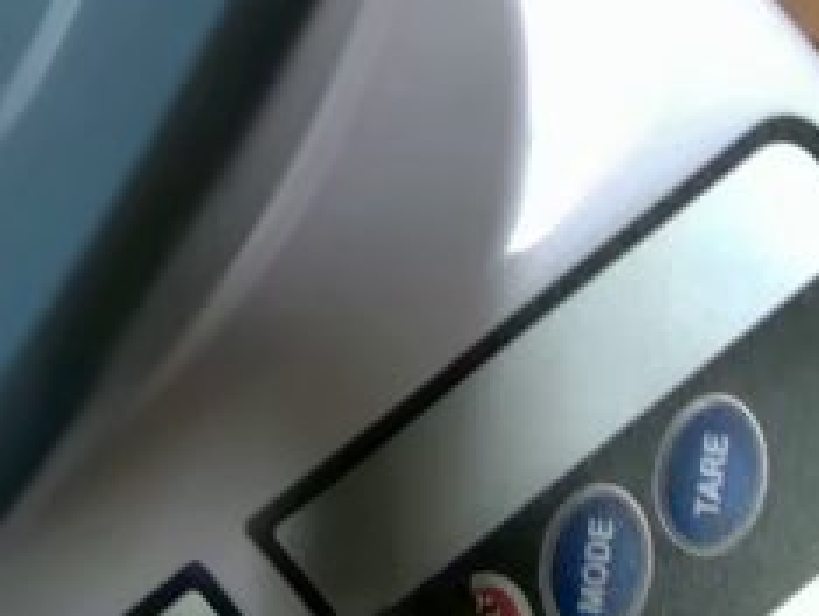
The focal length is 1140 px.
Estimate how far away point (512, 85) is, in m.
0.112
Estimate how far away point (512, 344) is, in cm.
11.1
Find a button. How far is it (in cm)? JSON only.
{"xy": [600, 530], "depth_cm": 11.1}
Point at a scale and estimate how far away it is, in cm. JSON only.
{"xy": [575, 351], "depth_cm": 11.1}
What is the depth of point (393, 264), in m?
0.111
